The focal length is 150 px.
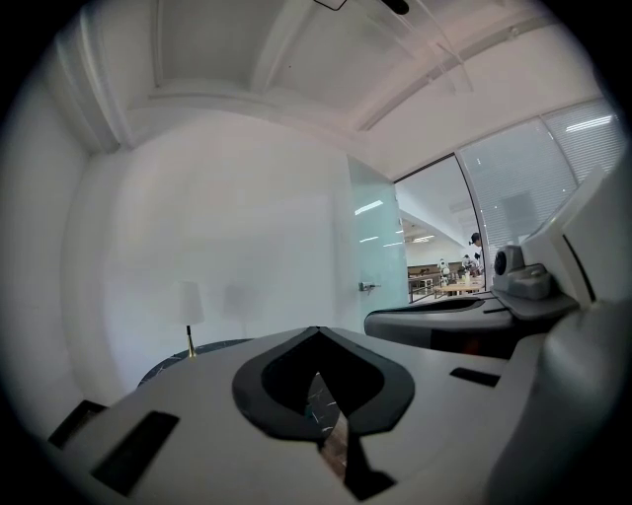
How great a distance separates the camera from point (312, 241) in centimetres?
116.6

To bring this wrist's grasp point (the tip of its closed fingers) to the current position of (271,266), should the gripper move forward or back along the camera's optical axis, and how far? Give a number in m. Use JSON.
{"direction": "forward", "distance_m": 0.870}

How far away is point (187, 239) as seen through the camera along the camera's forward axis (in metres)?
0.739

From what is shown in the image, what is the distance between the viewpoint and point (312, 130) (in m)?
1.612

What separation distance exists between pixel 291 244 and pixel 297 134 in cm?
113.3

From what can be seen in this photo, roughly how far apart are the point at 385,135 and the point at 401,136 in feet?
0.914

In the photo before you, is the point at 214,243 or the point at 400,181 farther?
the point at 400,181

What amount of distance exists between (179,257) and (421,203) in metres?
3.889

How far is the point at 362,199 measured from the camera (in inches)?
56.79

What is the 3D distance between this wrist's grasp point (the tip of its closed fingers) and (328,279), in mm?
1093

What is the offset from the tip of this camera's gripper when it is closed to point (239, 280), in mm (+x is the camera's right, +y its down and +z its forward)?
(-489, 117, 758)

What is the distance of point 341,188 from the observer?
139.7 cm

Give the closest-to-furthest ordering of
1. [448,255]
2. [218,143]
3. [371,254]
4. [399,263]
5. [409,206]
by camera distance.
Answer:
[218,143], [371,254], [399,263], [409,206], [448,255]

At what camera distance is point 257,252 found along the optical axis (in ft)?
3.110

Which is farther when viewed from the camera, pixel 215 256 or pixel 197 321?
pixel 215 256

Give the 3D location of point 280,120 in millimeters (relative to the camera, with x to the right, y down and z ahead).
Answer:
(-393, -1487, 1316)

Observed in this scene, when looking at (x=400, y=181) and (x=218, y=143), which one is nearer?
(x=218, y=143)

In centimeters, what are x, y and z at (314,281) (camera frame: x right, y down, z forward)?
(-1.3, 21.5, 112.5)

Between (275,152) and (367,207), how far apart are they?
102.7 cm

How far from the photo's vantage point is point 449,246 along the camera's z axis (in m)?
3.525

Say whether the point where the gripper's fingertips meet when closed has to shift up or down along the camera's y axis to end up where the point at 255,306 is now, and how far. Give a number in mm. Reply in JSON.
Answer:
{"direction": "down", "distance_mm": 287}

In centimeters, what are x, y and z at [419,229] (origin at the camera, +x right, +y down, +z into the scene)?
(291.1, -68.9, 370.5)

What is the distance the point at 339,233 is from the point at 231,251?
2.870 feet

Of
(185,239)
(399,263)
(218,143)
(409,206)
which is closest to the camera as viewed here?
(185,239)

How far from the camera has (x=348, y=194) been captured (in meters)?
1.425

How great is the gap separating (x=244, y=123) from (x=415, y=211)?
3.042 metres

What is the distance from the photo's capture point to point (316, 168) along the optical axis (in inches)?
50.72
